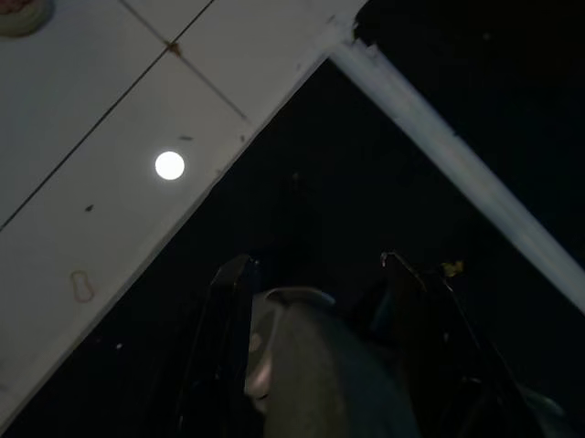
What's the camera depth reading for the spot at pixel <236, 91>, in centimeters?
About 60.7 centimeters
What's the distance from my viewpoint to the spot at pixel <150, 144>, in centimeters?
About 59.7 centimeters
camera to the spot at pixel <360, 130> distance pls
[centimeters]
About 65.2 centimeters
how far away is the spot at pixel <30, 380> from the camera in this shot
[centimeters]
About 59.4 centimeters
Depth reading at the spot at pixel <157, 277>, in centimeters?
About 61.6 centimeters
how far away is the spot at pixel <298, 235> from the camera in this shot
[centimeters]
About 65.4 centimeters
